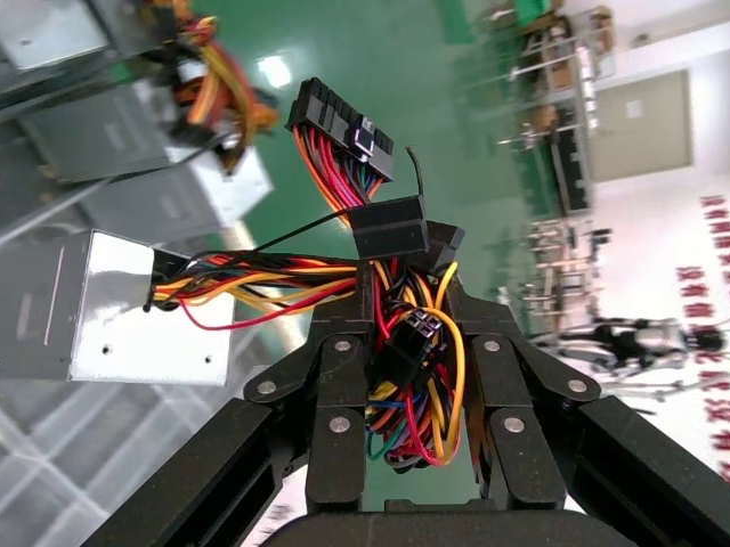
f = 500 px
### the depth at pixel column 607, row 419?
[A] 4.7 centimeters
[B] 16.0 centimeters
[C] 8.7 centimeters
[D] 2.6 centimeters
[C] 8.7 centimeters

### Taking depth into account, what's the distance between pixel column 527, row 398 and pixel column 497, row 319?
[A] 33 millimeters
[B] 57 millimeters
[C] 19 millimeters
[A] 33 millimeters

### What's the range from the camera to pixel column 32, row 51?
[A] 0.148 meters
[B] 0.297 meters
[B] 0.297 meters

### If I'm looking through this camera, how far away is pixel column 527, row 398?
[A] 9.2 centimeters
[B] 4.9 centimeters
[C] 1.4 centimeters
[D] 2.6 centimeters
[A] 9.2 centimeters

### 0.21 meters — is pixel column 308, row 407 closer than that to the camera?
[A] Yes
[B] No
[A] Yes

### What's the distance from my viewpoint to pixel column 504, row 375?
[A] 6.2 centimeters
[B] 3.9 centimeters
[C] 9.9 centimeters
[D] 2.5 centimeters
[C] 9.9 centimeters

